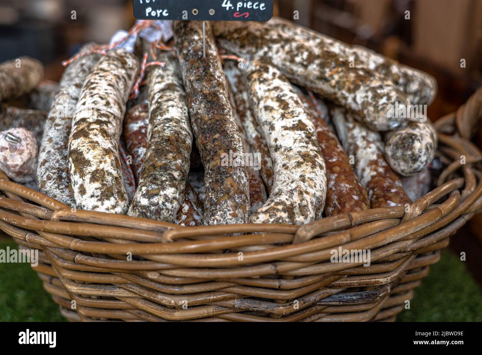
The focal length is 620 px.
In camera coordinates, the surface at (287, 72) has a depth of 63 centimetres.
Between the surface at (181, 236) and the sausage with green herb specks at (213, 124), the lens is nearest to the surface at (181, 236).
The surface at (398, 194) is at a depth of 56 centimetres.
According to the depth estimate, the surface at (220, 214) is 49 centimetres from the camera.
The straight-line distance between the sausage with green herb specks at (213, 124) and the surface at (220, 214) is 9 centimetres.
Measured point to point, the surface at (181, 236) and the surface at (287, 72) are 25 centimetres apart.
